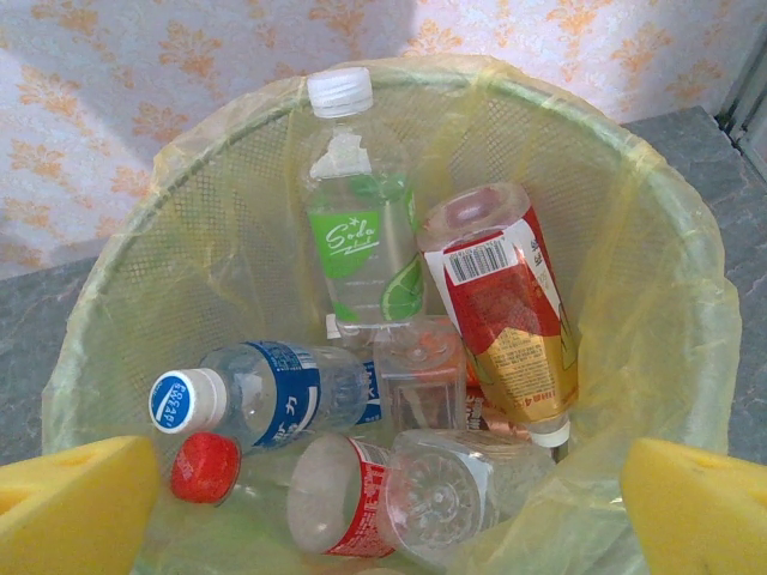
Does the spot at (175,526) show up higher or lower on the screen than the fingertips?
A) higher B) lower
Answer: B
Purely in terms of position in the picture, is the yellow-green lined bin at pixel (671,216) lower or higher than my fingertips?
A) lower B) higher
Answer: B
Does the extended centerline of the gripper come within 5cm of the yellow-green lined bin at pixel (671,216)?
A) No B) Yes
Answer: A
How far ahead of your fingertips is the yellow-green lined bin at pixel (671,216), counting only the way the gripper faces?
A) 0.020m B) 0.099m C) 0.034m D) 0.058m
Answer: B
